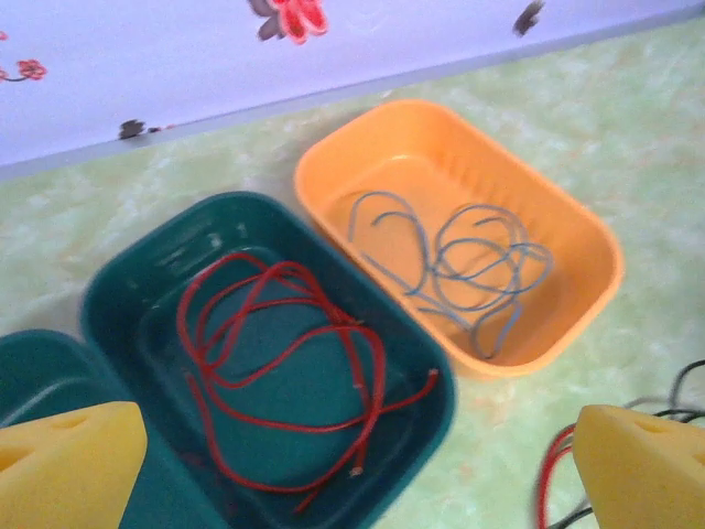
Input: Looking at the image, does the teal tray located at x=259, y=215 sit to the right of the end effector?
Output: no
Input: Relative to the hand, does the orange tray located at x=573, y=237 fall on the left or right?
Output: right
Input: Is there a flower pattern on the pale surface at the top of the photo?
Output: Yes, there is.
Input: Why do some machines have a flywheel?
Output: A flywheel stores rotational energy and helps keep the machine's speed steady.
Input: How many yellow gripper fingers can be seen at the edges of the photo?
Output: Two
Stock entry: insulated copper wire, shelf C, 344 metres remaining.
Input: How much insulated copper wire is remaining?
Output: 344 metres
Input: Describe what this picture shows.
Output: Plastic trays sit on a mottled green surface, with red cords in a dark green one and blue-grey cords in an orange one, while more cords lie loose at the lower right.
